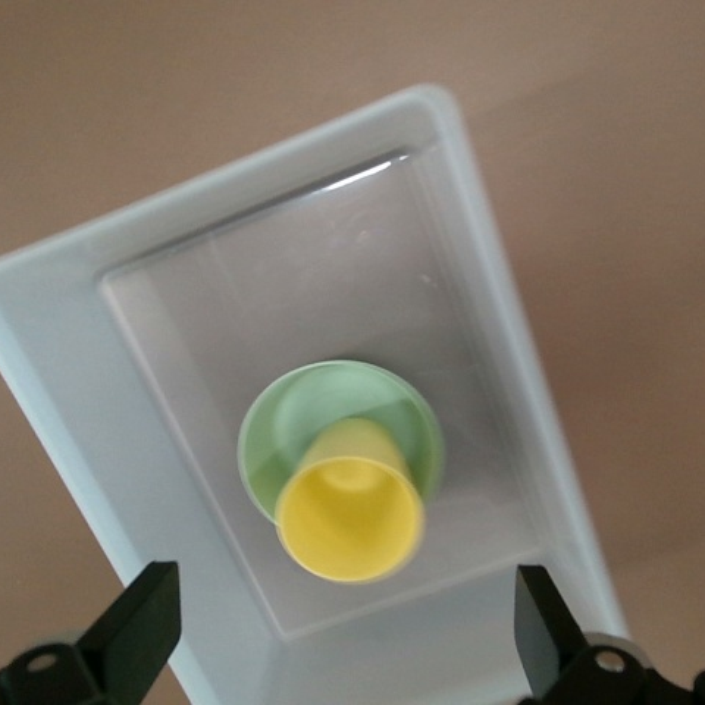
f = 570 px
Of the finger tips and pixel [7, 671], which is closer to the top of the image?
The finger tips.
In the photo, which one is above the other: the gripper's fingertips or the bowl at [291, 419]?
The bowl at [291, 419].
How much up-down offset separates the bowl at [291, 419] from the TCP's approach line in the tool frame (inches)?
0.1 inches up.
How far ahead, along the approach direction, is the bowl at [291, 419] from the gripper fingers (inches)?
8.6 inches.
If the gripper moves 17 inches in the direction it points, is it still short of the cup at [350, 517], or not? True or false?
False.
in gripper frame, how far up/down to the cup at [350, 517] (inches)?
2.0 inches down.
